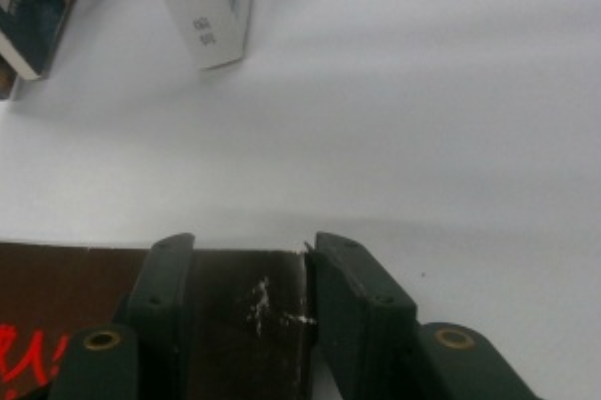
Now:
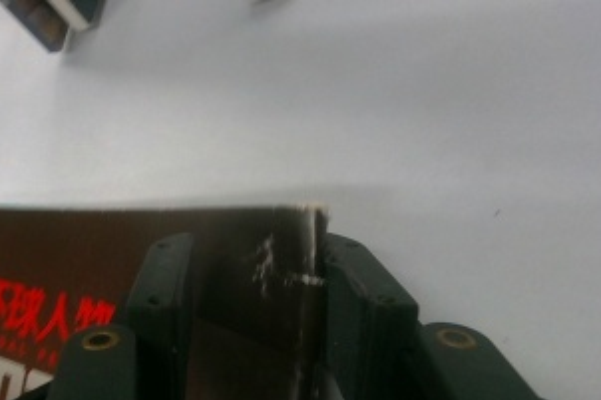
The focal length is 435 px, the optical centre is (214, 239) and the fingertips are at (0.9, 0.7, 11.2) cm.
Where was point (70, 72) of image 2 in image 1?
[17, 120]
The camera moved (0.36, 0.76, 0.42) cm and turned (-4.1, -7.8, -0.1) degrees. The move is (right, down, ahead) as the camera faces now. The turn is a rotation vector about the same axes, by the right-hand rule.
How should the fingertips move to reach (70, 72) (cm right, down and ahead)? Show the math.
Match in image 1: (17, 120)
Lens distortion: small
Without the rotation = (17, 120) rotated by (4.1, 7.8, 0.1) degrees = (81, 92)
Parallax in y = 92 − 72 = 20 px
Pixels from centre = 92 − 239 = -147 px
Depth = (focal length × move down − pixels from centre × move ahead) ÷ parallax = (435 × 0.76 − (-147) × 0.42) ÷ 20 = (330.6 − (-61.74)) ÷ 20 = 392.34 ÷ 20 = 19.6 cm
Right of the camera = (x − centre x) × depth ÷ focal length = (70 − 214) × 19.6 ÷ 435 = -6.5 cm
Down from the camera = (y − centre y) × depth ÷ focal length = (72 − 239) × 19.6 ÷ 435 = -7.5 cm
From the fingertips = (right, down, depth) − fingertips = (-6.5, -7.5, 19.6) − (0.9, 0.7, 11.2) = (-7.4, -8.2, 8.4) cm
Between the fingers? no
